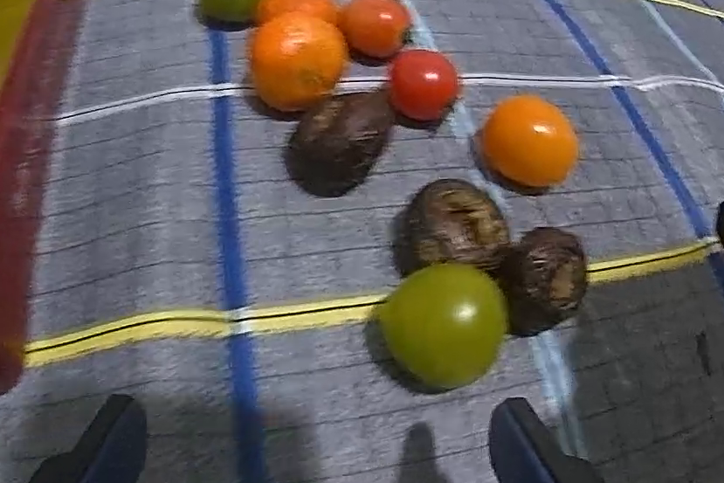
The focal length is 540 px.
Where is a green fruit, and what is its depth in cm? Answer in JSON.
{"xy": [443, 322], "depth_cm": 14.2}
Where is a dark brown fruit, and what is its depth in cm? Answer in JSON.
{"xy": [336, 145], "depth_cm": 18.1}
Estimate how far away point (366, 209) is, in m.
0.198
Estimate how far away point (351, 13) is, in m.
0.227
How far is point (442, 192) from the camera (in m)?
0.174
